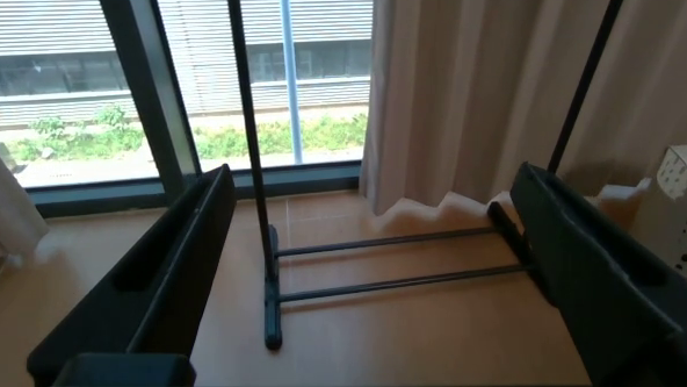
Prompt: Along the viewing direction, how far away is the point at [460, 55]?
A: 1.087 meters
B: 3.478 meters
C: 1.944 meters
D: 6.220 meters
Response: A

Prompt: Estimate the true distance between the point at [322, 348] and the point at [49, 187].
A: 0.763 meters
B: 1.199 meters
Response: B

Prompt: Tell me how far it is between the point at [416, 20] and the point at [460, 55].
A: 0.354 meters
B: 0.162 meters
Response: B

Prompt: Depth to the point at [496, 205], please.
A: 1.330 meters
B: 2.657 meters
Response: A

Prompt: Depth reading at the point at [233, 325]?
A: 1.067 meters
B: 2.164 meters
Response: A

